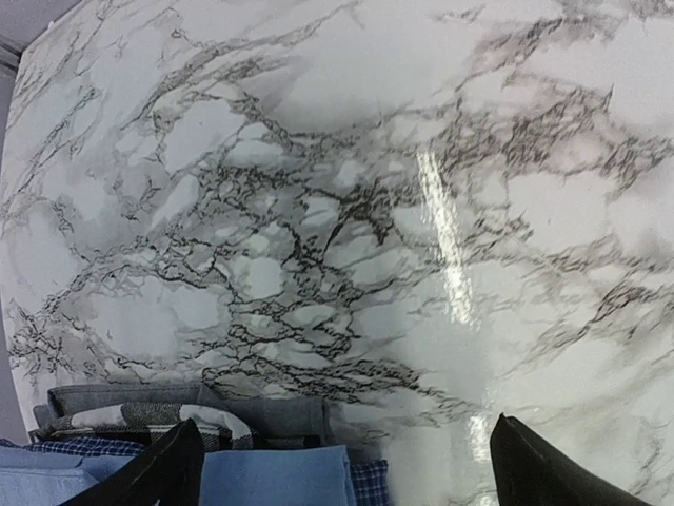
Lateral offset direction of the cloth at (x=141, y=422) relative to the TCP: left or right? Answer: left
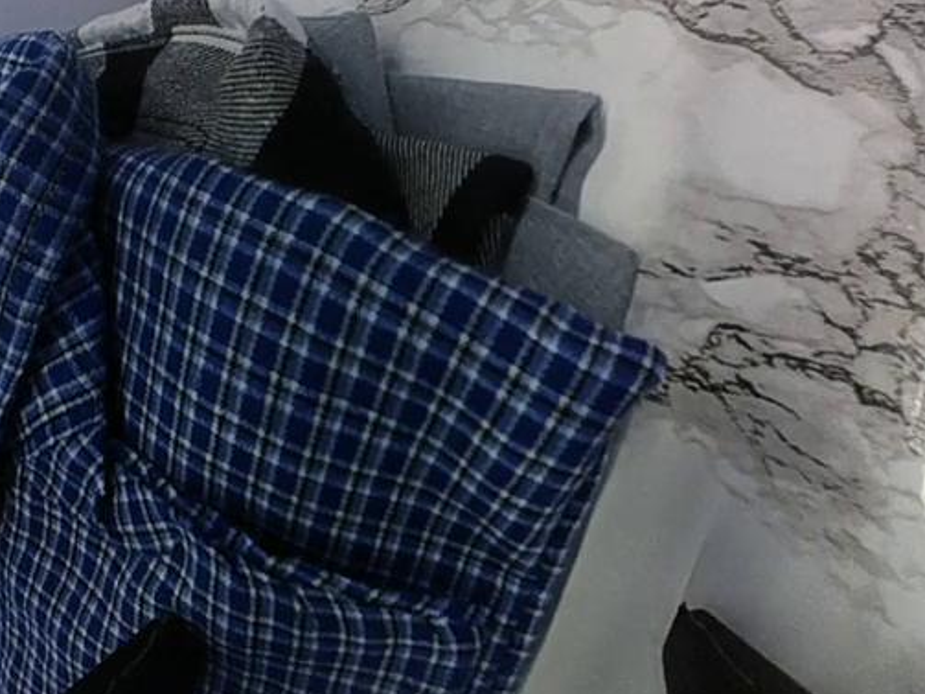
Lateral offset direction of the blue cloth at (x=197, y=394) relative to the TCP: left or right? Answer: left
